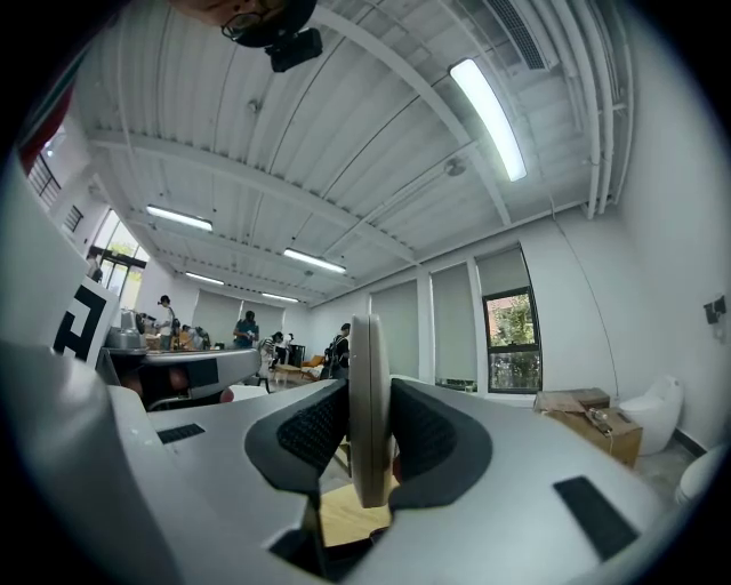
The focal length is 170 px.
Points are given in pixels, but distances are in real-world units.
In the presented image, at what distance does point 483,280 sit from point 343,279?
341.9 cm

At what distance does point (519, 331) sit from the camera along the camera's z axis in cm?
212.4

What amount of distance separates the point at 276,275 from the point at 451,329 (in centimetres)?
480.4

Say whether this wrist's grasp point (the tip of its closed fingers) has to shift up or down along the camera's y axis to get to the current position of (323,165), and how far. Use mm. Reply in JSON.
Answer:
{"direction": "up", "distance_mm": 1557}

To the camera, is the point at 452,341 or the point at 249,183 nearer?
the point at 249,183

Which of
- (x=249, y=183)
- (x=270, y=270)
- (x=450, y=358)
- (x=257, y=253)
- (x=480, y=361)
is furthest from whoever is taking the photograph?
(x=270, y=270)

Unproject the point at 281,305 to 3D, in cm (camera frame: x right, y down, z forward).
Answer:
(-307.3, 33.7, 554.5)

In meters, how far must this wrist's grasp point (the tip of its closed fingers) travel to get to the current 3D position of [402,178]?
2.300

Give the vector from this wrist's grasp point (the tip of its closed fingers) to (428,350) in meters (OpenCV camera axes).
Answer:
(1.084, 0.964, 2.967)

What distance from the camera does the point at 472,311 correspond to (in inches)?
106.10

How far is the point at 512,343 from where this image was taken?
217.8 centimetres

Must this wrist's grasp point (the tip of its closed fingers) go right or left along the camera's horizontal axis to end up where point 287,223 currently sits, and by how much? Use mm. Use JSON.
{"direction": "left", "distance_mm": 1415}

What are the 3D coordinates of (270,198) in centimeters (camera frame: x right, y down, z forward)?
(-145.5, -140.7, 209.5)

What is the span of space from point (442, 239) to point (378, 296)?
2.175 metres

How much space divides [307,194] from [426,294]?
2685 millimetres

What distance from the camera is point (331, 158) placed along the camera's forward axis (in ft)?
5.236

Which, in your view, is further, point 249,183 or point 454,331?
point 454,331

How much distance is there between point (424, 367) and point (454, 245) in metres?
2.291

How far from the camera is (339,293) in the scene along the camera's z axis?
5.525 metres

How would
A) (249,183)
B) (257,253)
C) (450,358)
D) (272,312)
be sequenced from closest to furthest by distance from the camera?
(249,183), (450,358), (257,253), (272,312)

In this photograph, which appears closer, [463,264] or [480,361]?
[480,361]

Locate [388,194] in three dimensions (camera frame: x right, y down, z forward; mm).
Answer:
(235, -1342, 2102)

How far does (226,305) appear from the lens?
4.849m

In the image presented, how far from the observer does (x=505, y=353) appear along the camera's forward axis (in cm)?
223.5

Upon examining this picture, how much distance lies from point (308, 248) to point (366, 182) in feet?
6.514

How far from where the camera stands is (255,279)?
4875mm

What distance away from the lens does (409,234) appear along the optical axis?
290.9 centimetres
